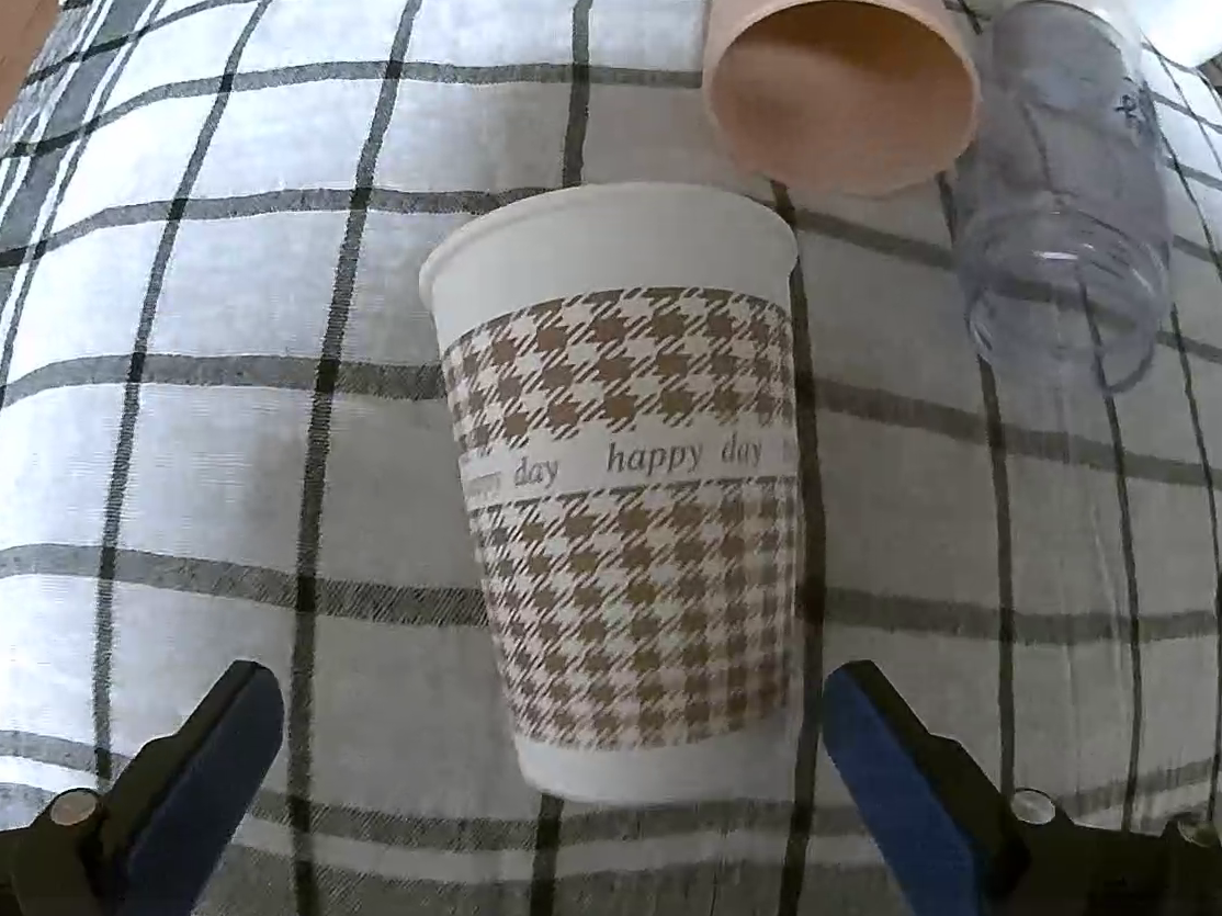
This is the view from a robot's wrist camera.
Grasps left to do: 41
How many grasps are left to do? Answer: There are 41 grasps left to do.
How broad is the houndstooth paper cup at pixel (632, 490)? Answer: Approximately 56 mm.
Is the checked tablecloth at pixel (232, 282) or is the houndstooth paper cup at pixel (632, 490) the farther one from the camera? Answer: The farther one is the checked tablecloth.
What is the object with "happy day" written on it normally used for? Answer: Holding drinks
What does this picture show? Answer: A patterned white and brown cup lies on a checked cloth between two gripper fingers, with a pinkish-orange cup and a clear plastic one behind it.
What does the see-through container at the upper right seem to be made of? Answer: Clear plastic
